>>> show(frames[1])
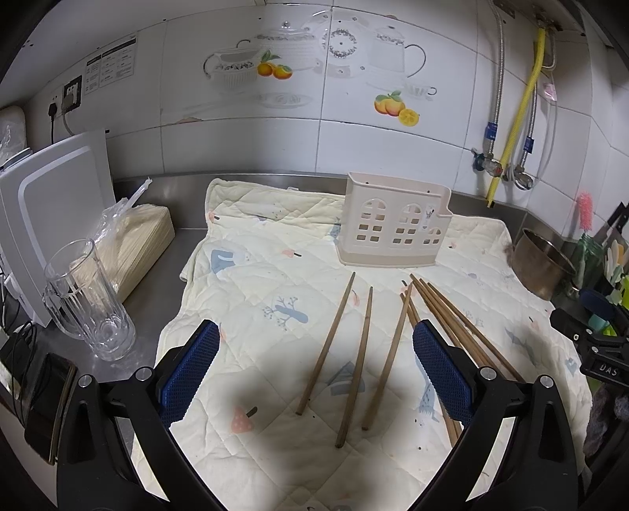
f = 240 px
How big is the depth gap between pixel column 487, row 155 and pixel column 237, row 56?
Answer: 97 mm
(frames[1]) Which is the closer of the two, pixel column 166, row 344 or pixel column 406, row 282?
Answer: pixel column 166, row 344
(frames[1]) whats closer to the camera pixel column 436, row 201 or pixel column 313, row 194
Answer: pixel column 436, row 201
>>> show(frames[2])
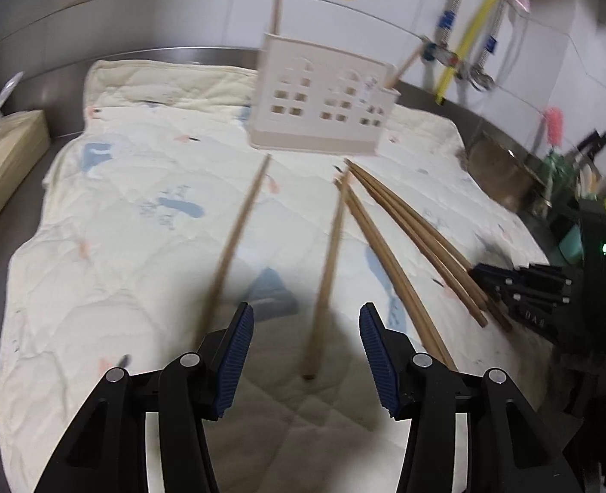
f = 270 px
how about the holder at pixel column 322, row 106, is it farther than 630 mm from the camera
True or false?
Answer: false
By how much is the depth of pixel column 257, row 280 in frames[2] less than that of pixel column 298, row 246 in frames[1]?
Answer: 253 mm
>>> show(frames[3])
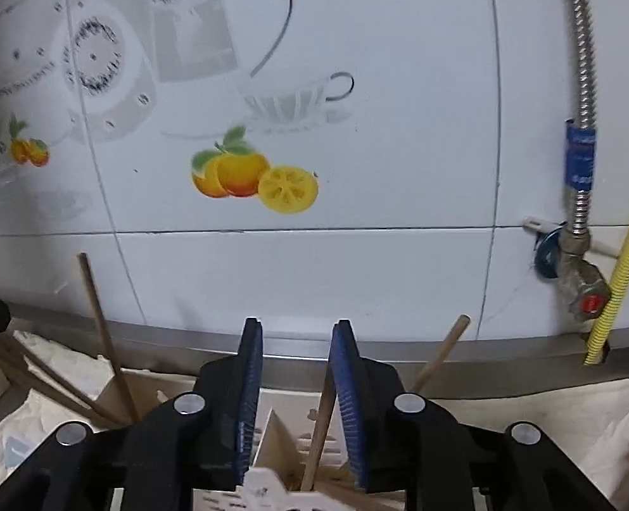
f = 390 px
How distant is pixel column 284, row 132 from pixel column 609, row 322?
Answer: 321 mm
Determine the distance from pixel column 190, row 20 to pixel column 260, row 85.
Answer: 72 mm
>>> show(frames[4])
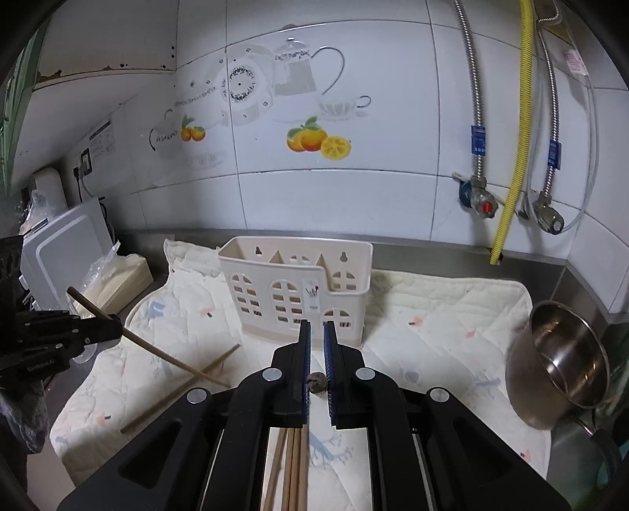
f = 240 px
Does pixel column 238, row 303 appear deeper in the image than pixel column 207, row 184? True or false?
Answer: false
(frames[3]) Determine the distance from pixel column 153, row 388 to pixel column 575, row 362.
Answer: 365 mm
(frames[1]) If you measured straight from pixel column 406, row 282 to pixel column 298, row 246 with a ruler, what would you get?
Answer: 197 mm
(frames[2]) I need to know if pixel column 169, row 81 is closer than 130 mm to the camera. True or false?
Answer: false
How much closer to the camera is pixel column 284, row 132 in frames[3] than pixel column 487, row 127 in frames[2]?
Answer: 248 mm
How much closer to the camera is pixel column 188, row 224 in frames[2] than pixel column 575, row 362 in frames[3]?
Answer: 89 mm
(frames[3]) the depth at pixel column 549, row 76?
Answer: 209 mm
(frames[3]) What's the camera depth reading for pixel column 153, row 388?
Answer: 278 mm
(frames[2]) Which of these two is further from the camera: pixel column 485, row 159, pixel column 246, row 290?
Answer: pixel column 485, row 159
